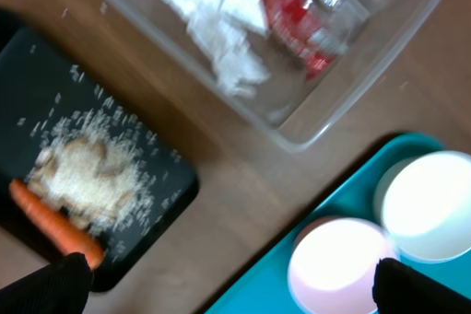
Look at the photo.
> Please state the horizontal and vertical adjustment that aligns the gripper's axis with the black tray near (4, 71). [centimeters] Roughly is fine.
left: 25, then up: 2
> Looking at the image, how far left or right of the fingertips is the carrot? [centimeters] Roughly is fine.
left: 18
> Must the end effector translate rightward to align with the cup near (436, 196)? (Y/N)
Y.
> In the direction the gripper is pointing, how far off is the black tray? [centimeters] Roughly is fine. Digits only.
26
> Determine the axial distance between the fingertips and the carrot. [centimeters] Roughly is fine. Digits only.
19
